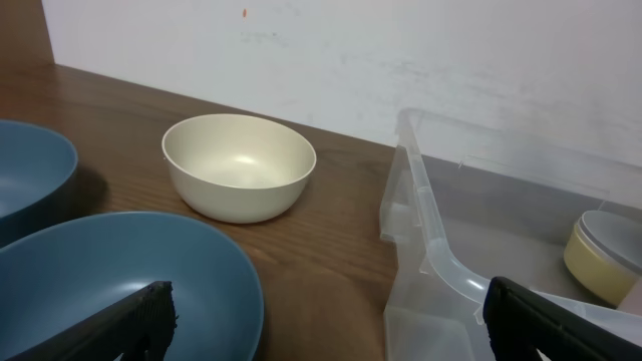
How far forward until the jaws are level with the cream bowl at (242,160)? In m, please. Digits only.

0.342

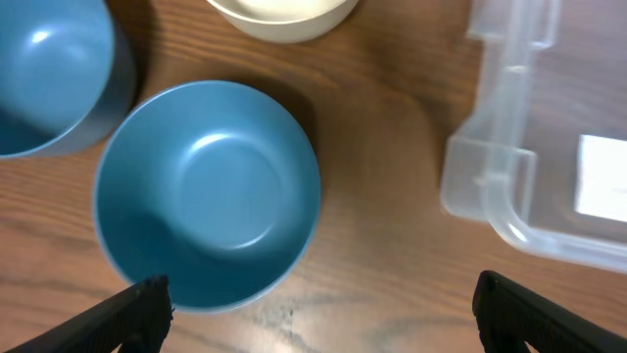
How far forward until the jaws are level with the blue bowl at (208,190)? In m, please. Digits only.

0.186

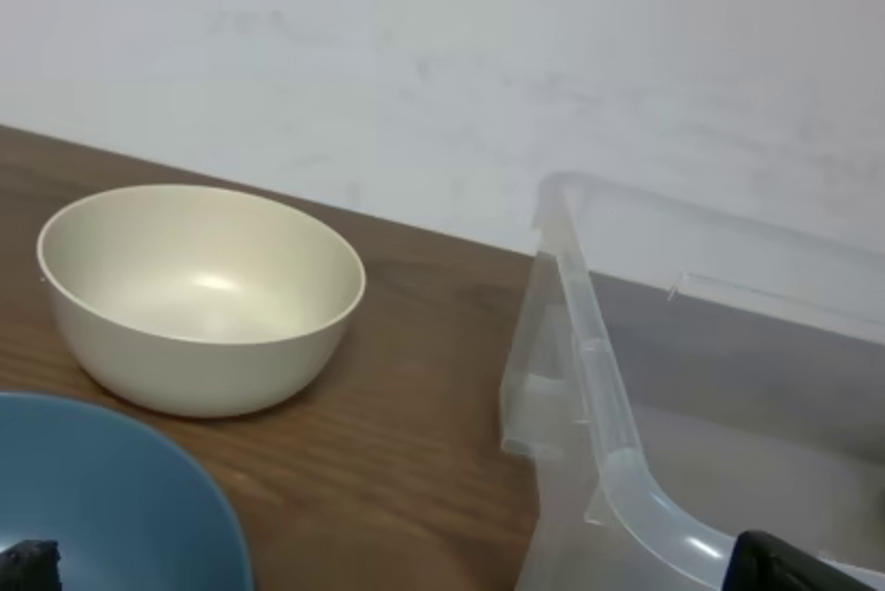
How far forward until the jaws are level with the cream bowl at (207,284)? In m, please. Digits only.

0.342

